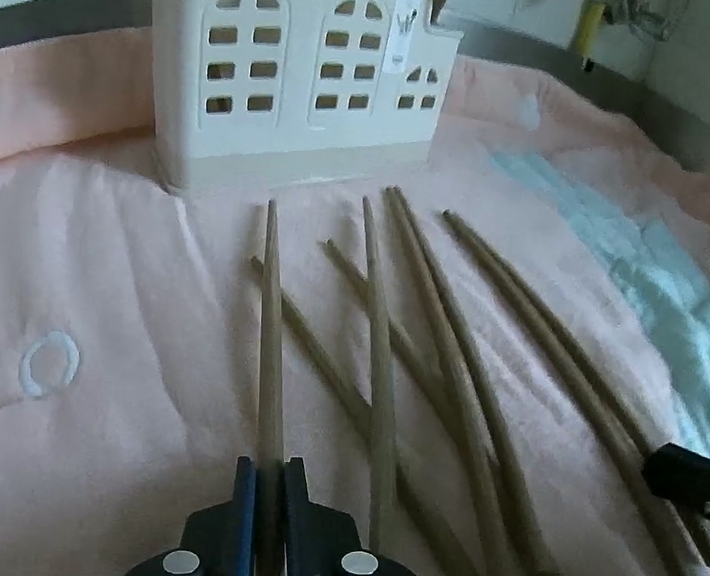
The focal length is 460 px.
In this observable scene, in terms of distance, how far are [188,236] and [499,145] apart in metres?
0.34

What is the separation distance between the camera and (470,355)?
0.19 meters

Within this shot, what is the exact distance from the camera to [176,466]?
125 mm

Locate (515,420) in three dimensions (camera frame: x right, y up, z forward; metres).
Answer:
(0.065, -0.050, 0.171)

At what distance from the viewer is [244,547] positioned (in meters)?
0.08

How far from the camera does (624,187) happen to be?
45.0cm

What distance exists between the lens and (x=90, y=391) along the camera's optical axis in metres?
0.14

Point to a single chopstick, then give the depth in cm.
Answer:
(269, 321), 17.7 cm

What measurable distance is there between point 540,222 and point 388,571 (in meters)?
0.29

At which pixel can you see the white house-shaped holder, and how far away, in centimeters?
(305, 96), 24.2 centimeters

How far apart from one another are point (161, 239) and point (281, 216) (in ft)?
0.21

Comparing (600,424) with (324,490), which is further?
(600,424)

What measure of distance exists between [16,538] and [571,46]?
659 millimetres

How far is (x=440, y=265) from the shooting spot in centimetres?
23.8

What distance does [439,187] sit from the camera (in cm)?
31.5

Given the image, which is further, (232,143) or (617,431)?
(232,143)

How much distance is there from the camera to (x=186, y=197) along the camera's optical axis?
241 millimetres

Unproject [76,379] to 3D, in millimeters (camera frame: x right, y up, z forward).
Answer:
(-98, -30, 139)

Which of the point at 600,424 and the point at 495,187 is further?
the point at 495,187
